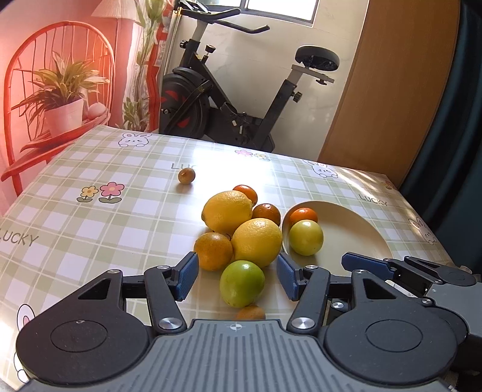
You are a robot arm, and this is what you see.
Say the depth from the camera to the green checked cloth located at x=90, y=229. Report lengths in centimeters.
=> 25.2 centimeters
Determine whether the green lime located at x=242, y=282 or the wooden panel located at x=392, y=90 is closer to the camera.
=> the green lime
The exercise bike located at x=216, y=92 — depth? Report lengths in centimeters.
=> 106.4 centimeters
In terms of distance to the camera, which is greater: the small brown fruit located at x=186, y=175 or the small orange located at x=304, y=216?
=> the small brown fruit
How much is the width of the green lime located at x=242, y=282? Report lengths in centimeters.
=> 4.3 centimeters
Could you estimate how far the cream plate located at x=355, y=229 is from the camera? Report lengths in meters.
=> 0.342 meters
